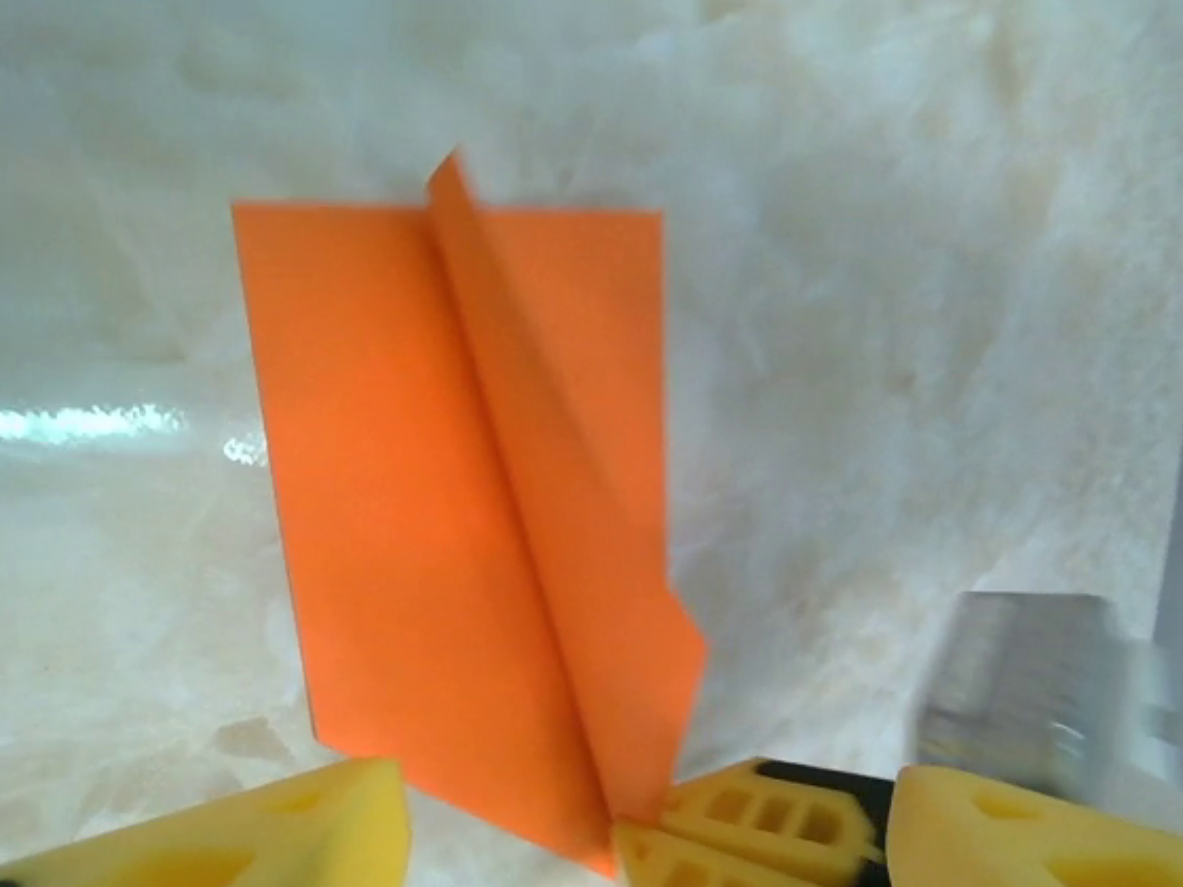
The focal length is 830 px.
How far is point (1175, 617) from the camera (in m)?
0.644
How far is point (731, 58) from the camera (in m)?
0.210
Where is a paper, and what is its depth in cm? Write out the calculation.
Pixel: (457, 355)
Opposite edges: (440, 169), (524, 837)
Span in pixels = √((524 − 440)² + (837 − 169)²) = 673 px
Physical span ≈ 15.1 cm
Depth = focal length × physical span / span in pixels = 830 × 15.1 / 673 = 18.6 cm
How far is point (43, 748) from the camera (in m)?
0.129
